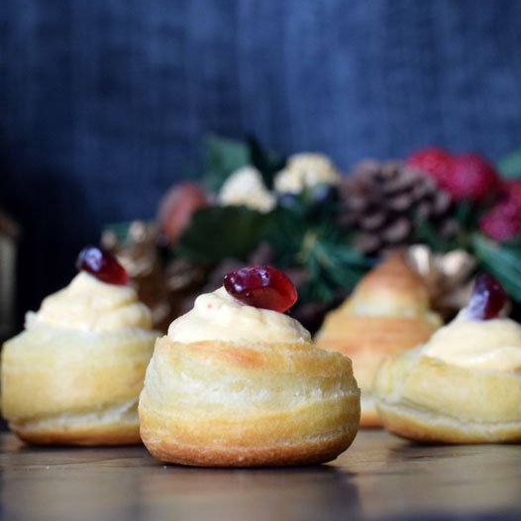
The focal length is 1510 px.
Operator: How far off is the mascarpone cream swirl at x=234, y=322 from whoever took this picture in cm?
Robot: 34.4 centimeters
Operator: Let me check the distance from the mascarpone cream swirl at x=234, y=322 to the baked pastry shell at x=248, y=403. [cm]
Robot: 2.0 centimeters
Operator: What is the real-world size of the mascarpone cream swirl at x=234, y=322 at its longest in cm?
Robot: 3.1 centimeters
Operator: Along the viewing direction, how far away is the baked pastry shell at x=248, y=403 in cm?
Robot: 33.4 centimeters
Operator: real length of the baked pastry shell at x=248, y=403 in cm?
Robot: 4.9 centimeters
